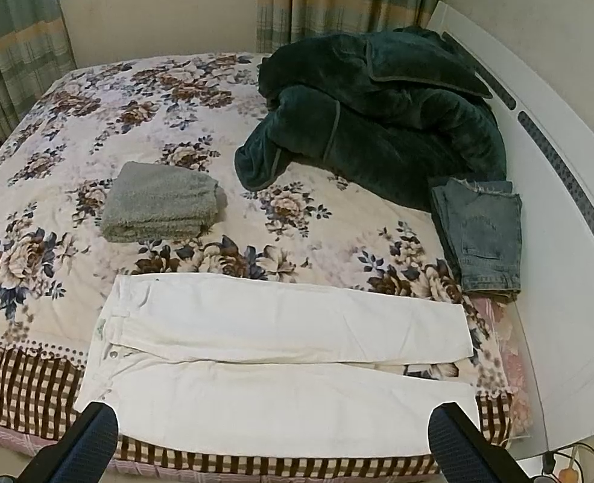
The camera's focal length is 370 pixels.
From the viewpoint of this photo, the surface at (300, 374) is 703 mm away.
The camera is separated from the surface at (52, 416) by 578 mm.
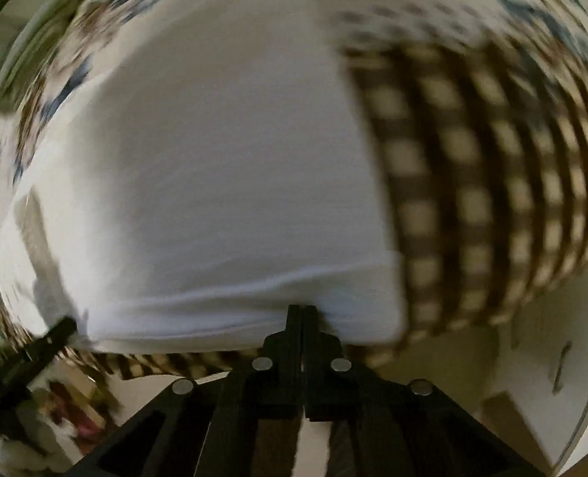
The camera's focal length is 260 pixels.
From the viewpoint of this photo, the surface at (237, 44) is 138 mm away.
The camera is separated from the surface at (102, 230) by 174 mm.
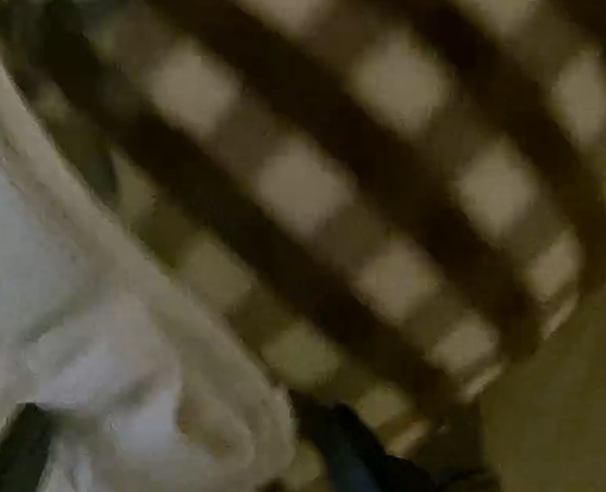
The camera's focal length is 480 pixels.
From the viewpoint of this photo, the surface at (482, 182) is 106 mm away.
The camera is separated from the surface at (312, 334) by 125 mm.
